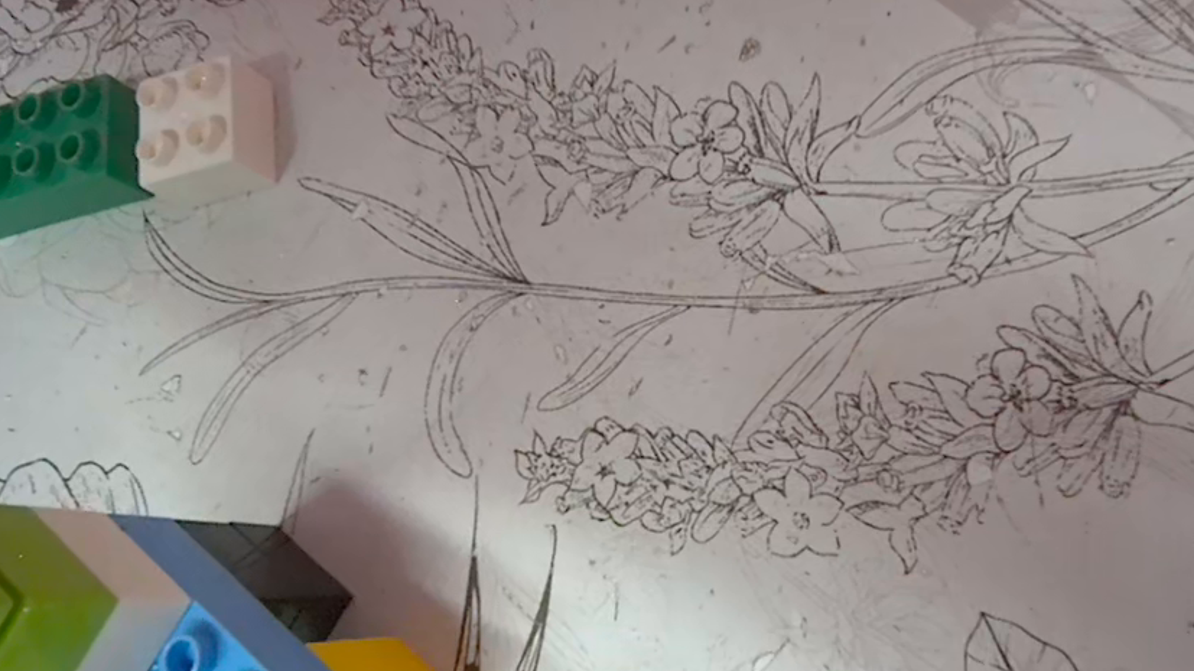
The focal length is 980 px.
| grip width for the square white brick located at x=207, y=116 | 0.038 m |
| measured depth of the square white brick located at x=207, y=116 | 0.278 m |
